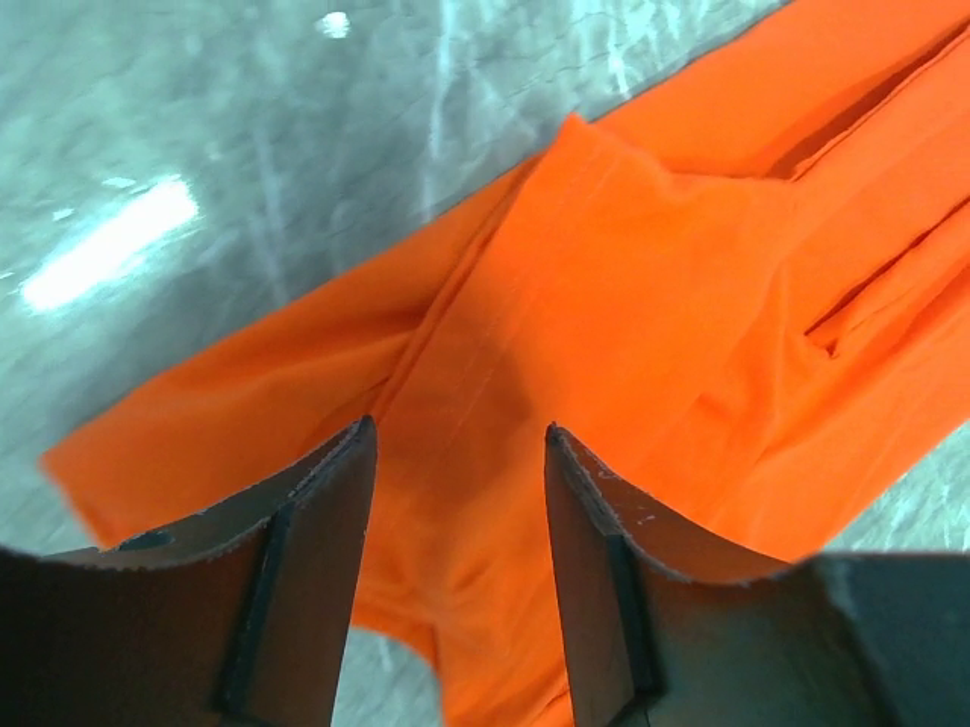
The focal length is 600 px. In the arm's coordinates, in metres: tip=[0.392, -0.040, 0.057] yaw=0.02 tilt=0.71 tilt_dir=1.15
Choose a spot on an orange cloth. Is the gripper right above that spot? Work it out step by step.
Orange cloth: at (719, 283)
Spot straight below the gripper: (440, 416)
Error right in the image ~ 0.087 m
Error up in the image ~ 0.034 m
Image right, in the arm's axes = (cos(yaw), sin(yaw)) = (cos(0.02), sin(0.02)) = (1.000, 0.020)
Image up, in the arm's axes = (-sin(yaw), cos(yaw)) = (-0.020, 1.000)
Move = error right * image right + error up * image up = 0.087 * (1.000, 0.020) + 0.034 * (-0.020, 1.000) = (0.086, 0.036) m
New position = tip + move = (0.392, -0.040) + (0.086, 0.036) = (0.478, -0.004) m
Length of the move = sqrt(0.086**2 + 0.036**2) = 0.093 m
Lined up (within 0.02 m)? 0.093 >= 0.02, so no
